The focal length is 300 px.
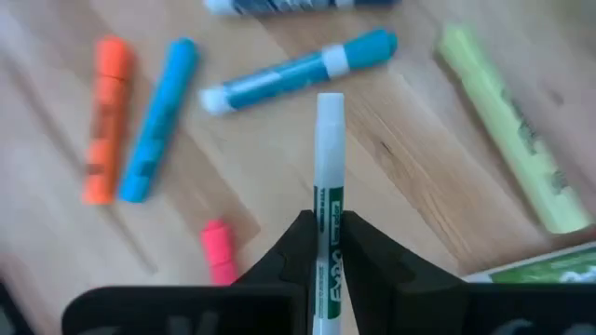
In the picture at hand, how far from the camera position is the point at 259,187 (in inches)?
8.06

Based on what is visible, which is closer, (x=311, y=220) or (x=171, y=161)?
(x=311, y=220)

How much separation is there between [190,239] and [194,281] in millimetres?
31

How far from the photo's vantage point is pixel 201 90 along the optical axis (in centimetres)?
21.2

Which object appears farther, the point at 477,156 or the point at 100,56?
the point at 100,56

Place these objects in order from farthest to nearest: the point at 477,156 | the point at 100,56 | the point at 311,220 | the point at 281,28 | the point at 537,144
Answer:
the point at 100,56, the point at 281,28, the point at 477,156, the point at 537,144, the point at 311,220

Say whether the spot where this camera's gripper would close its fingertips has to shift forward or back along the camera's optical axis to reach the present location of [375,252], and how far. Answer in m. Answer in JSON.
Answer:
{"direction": "back", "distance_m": 0.036}

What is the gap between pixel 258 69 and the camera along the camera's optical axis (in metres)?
0.201

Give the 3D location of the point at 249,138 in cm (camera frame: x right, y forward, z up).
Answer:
(-3.4, 20.5, 2.1)

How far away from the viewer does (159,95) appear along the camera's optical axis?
0.672 feet

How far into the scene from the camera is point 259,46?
19.9 centimetres

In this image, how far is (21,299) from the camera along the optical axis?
0.879 ft

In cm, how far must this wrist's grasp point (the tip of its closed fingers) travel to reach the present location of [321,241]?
1.4

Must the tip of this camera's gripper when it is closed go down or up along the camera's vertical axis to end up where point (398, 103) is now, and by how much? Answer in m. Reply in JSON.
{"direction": "up", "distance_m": 0.057}

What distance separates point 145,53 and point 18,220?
0.192m

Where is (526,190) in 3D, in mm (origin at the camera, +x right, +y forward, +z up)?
(117, 154, -11)

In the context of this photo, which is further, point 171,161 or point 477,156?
point 171,161

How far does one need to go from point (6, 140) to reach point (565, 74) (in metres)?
0.413

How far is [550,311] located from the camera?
0.118 ft

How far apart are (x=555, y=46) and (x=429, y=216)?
0.365ft

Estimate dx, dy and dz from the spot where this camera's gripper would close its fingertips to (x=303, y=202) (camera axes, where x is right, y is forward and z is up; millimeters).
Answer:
(-8, 88, -3)

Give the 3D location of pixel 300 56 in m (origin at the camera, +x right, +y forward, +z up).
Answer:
(0.001, 0.193, 0.072)

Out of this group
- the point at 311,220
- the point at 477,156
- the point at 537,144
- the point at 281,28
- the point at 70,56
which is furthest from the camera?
the point at 70,56

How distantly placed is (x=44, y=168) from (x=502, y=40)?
347 mm

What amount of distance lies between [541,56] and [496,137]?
5.1 cm

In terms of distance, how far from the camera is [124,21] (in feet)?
0.742

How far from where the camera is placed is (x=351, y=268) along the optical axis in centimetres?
8.7
